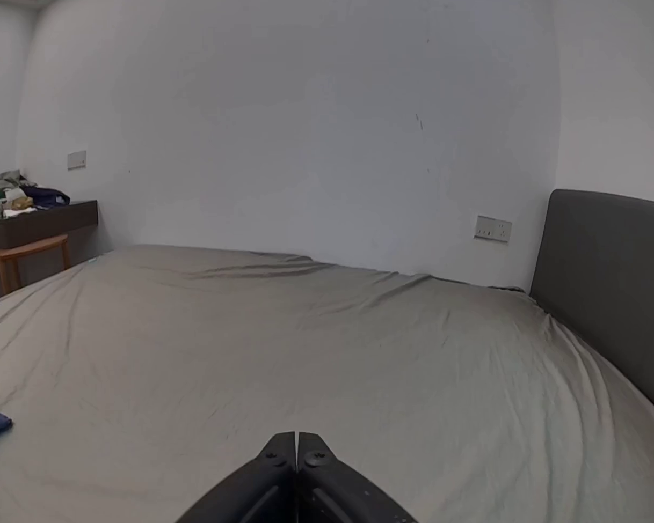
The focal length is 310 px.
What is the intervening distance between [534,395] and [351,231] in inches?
37.08

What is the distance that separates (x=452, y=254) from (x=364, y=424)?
1.020 m

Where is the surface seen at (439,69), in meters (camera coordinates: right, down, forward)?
(0.481, -0.824, 1.092)

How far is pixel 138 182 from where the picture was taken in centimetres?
131.7

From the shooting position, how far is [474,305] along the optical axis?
100.6cm

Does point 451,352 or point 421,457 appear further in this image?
point 451,352

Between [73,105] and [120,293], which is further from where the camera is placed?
[73,105]

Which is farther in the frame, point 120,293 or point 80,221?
point 80,221

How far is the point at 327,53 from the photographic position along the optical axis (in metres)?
1.122

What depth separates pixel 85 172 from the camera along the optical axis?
1.325 metres

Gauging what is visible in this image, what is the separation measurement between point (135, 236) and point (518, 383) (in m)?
1.701

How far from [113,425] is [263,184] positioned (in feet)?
3.645

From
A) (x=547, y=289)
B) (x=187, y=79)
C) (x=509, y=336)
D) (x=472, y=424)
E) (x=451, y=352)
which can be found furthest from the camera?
(x=187, y=79)

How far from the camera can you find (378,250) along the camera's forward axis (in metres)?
1.299

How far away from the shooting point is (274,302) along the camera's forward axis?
842 mm

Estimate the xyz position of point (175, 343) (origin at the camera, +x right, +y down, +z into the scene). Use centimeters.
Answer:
(-32.2, 16.7, 57.6)

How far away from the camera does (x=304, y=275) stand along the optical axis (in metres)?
1.110

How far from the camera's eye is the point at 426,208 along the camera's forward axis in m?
1.240

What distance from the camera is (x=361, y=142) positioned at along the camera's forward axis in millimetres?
1205

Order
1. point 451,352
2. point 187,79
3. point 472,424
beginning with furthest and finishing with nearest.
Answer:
point 187,79, point 451,352, point 472,424

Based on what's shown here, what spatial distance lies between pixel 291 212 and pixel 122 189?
3.019 feet

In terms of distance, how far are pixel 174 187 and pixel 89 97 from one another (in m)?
0.852

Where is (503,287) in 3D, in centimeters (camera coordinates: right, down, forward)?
(82.5, 9.6, 127.3)
